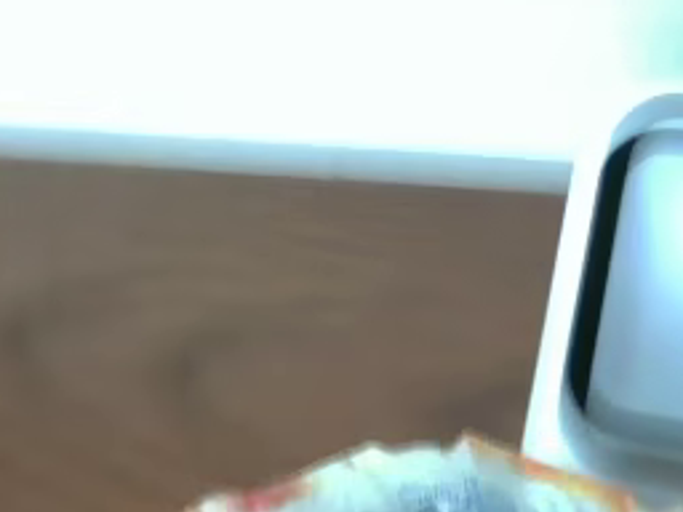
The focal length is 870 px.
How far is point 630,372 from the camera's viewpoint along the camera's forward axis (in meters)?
0.178

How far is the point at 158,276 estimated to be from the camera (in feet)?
1.174

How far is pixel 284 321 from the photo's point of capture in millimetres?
322

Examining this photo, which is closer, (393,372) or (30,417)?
(393,372)

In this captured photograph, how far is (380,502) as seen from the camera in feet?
0.241

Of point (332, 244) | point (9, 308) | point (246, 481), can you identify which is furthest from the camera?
point (9, 308)

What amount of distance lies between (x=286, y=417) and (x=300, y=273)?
62 mm

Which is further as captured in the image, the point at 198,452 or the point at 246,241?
the point at 246,241

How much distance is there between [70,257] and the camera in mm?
382

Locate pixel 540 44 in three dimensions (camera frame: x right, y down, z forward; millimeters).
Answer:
(57, -60, 247)

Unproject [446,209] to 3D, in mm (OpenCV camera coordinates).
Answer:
(41, -17, 328)

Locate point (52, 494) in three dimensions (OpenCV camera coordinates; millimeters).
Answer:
(-100, 84, 308)

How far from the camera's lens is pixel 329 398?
295 mm

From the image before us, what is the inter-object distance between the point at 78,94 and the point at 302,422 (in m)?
0.165

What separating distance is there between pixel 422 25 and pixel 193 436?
0.157 meters

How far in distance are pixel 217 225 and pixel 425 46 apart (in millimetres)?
135

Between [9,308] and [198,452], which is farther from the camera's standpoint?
[9,308]

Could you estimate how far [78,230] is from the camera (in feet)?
1.282

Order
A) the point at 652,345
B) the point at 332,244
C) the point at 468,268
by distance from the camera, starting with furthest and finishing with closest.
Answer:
the point at 332,244 → the point at 468,268 → the point at 652,345

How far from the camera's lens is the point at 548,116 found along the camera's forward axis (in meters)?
0.268

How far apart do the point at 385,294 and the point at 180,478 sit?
0.313ft

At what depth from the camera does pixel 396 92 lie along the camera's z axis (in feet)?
0.939
